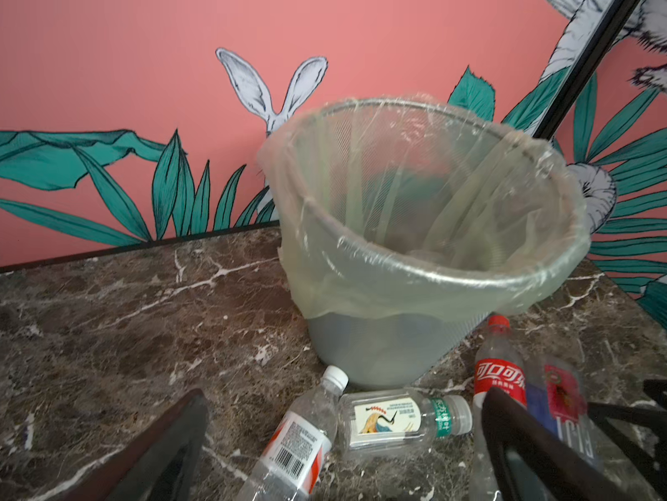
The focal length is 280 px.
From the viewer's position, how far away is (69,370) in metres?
0.387

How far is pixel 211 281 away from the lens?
49.0 cm

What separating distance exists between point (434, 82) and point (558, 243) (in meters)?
0.445

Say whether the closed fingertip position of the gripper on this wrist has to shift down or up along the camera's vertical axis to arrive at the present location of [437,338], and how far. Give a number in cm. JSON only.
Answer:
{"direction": "down", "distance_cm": 3.0}

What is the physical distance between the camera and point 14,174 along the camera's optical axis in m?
0.411

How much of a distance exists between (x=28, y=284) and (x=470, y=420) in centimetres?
67.2

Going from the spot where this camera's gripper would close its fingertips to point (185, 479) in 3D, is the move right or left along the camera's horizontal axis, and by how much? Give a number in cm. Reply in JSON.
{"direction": "left", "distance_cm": 4.5}

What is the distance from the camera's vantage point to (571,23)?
532 millimetres

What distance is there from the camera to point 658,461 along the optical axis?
23.5 centimetres

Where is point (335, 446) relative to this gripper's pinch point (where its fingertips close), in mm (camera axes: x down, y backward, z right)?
(179, -261, 1)

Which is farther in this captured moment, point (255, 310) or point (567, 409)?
point (255, 310)

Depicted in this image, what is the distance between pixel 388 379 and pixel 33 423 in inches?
16.71

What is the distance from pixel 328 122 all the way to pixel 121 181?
37.4cm

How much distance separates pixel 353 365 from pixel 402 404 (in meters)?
0.070

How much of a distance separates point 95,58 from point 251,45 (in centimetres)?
19.3

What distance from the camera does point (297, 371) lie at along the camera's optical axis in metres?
0.410

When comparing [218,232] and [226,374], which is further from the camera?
[218,232]

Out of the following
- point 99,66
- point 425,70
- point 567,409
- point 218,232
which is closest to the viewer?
point 567,409

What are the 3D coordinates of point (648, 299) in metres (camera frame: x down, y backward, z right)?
(0.097, -0.578, 0.670)

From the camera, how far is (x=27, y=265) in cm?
48.5

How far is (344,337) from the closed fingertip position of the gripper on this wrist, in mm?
222

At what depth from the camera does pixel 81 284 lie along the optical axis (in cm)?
46.5

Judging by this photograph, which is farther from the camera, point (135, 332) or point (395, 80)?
point (395, 80)

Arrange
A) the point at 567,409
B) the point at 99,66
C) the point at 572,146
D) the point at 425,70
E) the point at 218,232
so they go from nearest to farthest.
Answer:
1. the point at 567,409
2. the point at 99,66
3. the point at 425,70
4. the point at 218,232
5. the point at 572,146

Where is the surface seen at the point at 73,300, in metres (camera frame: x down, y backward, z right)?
(0.072, -0.448, -0.400)

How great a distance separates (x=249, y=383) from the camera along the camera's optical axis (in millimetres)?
396

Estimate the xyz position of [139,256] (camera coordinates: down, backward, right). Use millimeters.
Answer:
(9, -509, -343)
